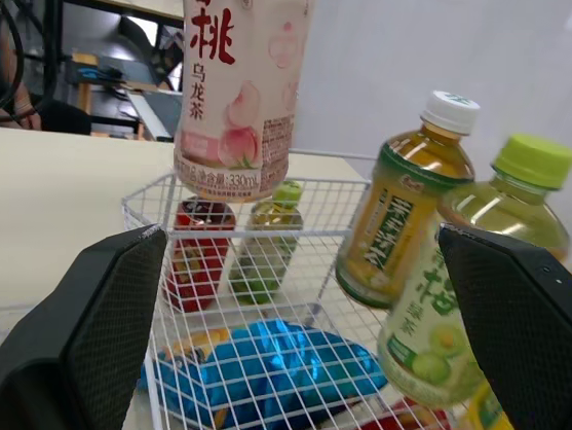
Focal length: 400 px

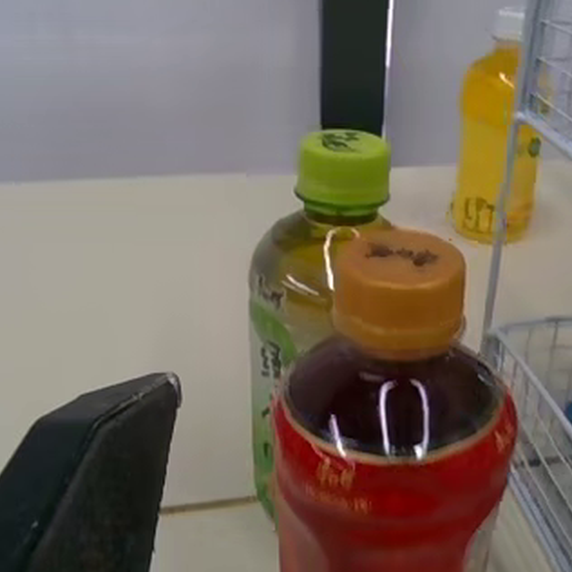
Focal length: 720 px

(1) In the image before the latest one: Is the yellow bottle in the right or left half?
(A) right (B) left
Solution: (A) right
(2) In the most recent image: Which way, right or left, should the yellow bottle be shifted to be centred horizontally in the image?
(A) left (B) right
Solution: (A) left
